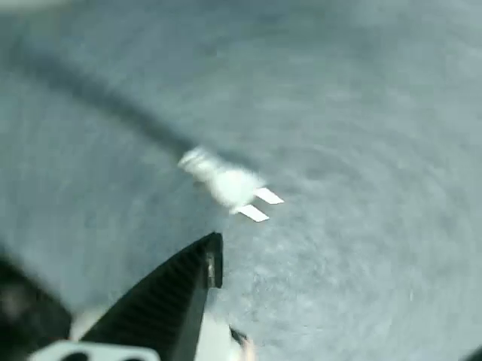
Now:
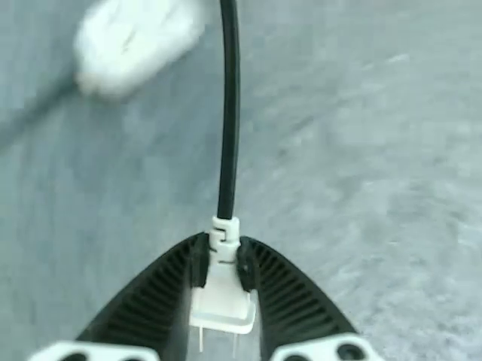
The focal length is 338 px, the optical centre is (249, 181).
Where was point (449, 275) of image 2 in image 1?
[441, 102]
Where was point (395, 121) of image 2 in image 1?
out of view
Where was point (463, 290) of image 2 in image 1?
[451, 119]
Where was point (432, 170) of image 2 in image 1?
out of view
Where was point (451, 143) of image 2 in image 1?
out of view
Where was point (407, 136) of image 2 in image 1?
out of view
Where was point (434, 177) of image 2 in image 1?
out of view
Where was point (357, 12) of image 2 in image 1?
out of view
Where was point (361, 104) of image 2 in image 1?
out of view
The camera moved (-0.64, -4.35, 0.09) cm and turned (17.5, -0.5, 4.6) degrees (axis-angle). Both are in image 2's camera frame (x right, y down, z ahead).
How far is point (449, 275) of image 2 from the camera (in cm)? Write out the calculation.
Match in image 1: (441, 102)
Lens distortion: small
Without the rotation = (441, 102) rotated by (-17.5, 0.5, -4.6) degrees = (436, 192)
Parallax in y = 192 - 275 = -83 px
Pixels from centre = 192 - 181 = 11 px
Depth = (focal length * move down - pixels from centre * move ahead) / parallax = (338 * (-4.35) - 11 * 0.09) / (-83) = (-1470.3 - 0.99) / (-83) = -1471.29 / (-83) = 17.7 cm
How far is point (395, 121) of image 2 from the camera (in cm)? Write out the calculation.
Match in image 1: out of view, so can't triangulate
Depth by eye ≈ 17.5 cm
